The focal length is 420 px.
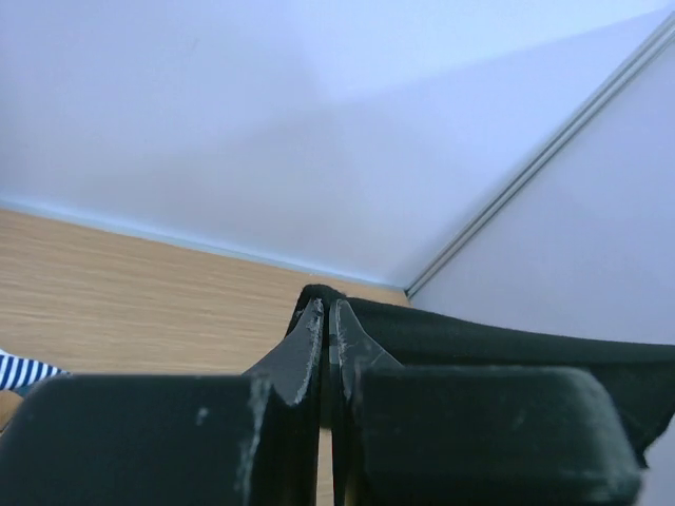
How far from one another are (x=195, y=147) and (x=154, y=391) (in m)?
0.767

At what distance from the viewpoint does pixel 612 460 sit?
0.100 feet

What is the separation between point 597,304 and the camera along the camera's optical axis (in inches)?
33.28

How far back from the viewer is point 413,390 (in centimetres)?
3.6

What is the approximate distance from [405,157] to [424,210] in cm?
18.6

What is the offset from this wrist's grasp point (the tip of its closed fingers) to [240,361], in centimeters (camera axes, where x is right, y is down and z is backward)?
(-17.0, 17.0, -58.8)

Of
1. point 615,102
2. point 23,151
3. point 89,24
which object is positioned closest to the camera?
point 89,24

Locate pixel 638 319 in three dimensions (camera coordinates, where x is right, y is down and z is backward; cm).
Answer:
(57.3, 12.3, -78.2)

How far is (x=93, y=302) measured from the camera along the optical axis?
0.656m

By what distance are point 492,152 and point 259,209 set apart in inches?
21.32

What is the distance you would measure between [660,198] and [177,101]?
89.9 centimetres

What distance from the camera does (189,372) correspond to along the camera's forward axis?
26.20 inches

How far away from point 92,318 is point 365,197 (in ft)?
1.912

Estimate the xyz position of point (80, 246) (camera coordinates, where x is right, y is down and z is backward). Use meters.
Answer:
(-0.448, -0.016, -0.713)

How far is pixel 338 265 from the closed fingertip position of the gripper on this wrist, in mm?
934

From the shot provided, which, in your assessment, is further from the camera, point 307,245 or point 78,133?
point 307,245

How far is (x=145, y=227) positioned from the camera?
818 mm

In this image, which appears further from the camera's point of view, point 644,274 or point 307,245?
point 307,245

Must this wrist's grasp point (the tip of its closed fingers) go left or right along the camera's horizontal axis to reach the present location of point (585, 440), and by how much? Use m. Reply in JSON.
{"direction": "right", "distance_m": 0.022}

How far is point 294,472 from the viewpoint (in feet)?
0.192

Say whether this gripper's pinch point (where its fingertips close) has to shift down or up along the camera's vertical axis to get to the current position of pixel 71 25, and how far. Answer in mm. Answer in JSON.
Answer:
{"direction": "up", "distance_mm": 330}

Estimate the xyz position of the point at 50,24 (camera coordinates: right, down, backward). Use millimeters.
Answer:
(-388, -310, -551)

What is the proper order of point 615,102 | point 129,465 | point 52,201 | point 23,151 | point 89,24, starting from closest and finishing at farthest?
point 129,465, point 89,24, point 23,151, point 52,201, point 615,102

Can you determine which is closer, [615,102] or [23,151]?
[23,151]

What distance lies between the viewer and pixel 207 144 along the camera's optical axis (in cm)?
73.7

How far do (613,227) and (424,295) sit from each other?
0.524 metres

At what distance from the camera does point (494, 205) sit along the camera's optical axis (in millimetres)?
1068
